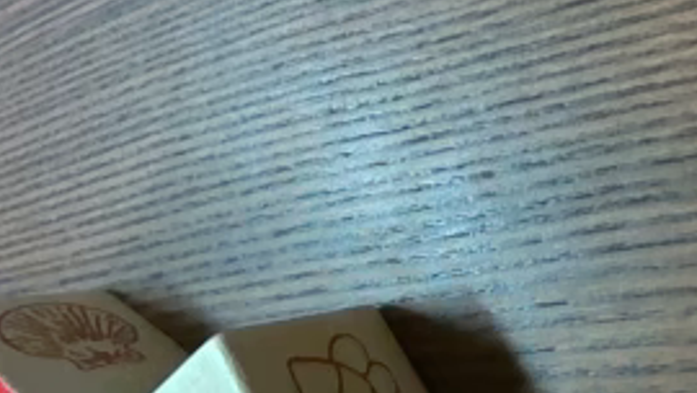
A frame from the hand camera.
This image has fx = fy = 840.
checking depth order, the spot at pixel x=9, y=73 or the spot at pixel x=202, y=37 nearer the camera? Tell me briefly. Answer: Closer: the spot at pixel x=202, y=37
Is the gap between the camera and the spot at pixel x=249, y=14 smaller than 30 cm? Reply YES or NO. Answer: YES
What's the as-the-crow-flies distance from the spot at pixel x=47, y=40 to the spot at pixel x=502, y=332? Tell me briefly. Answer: I'd say 10.7 cm.
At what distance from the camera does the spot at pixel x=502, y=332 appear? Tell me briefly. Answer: The depth is 10.9 cm.
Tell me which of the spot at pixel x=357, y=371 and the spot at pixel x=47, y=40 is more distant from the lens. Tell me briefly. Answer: I'd go with the spot at pixel x=47, y=40.
